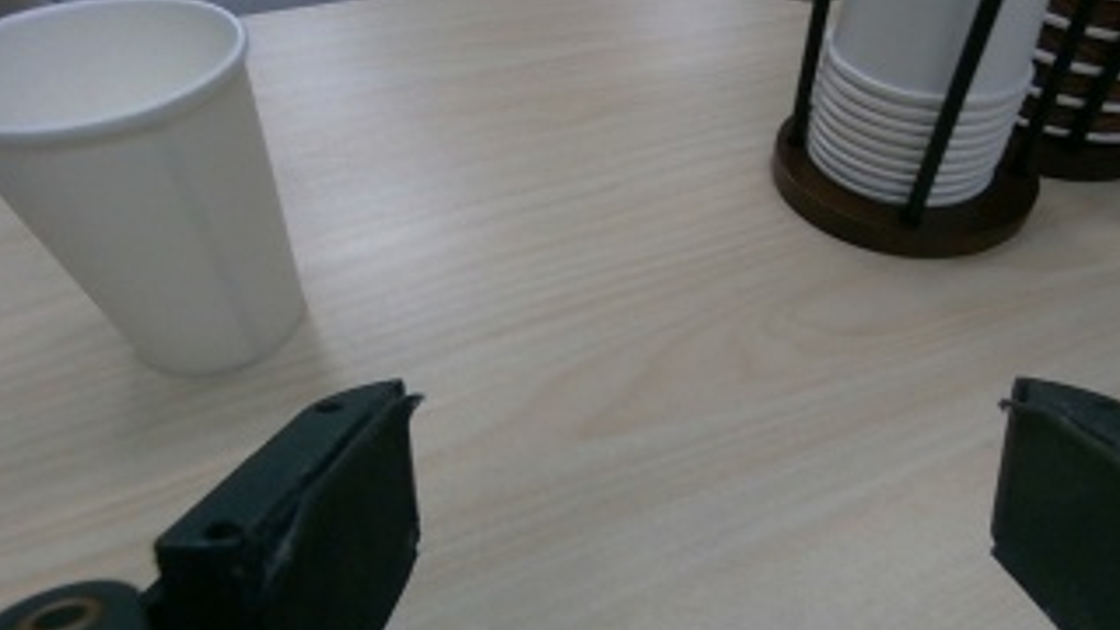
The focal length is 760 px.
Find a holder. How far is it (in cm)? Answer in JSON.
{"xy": [918, 229], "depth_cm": 28.1}
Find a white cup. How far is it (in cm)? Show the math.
Position in the image: (120, 173)
Endpoints: (49, 249), (247, 66)
Size in pixels = sqrt((247 - 49)^2 + (249 - 66)^2) = 270 px
Actual size: about 7.0 cm
Distance = focal length * actual size / size in pixels = 760 * 7.0 / 270 = 19.7 cm
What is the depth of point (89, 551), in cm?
19.1
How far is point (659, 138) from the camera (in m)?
0.342
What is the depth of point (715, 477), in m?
0.215
